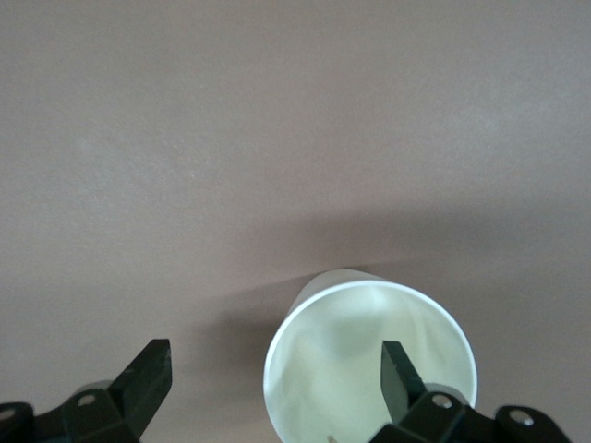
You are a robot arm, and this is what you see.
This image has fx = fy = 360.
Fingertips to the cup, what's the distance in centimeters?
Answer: Roughly 4.5 cm.
